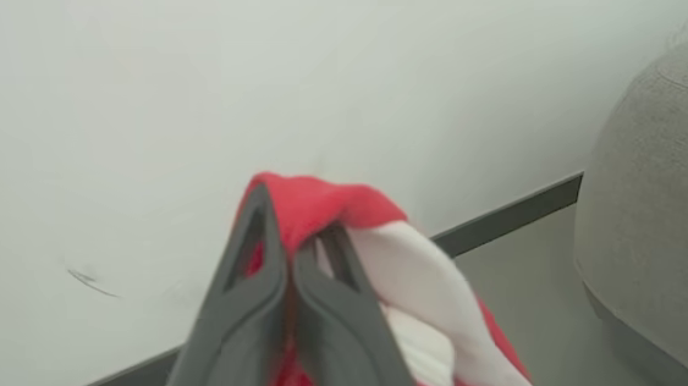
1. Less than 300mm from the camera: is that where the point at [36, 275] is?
no
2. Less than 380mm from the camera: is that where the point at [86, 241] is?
no
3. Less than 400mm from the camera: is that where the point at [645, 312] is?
no
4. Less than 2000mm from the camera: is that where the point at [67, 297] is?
yes
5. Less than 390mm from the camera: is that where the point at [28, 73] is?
no
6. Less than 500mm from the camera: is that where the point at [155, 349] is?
no
